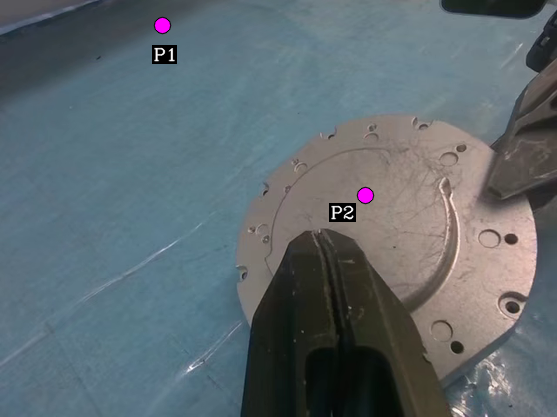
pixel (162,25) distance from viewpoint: 36.7 cm.
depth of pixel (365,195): 11.7 cm.
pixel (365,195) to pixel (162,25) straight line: 35.6 cm.
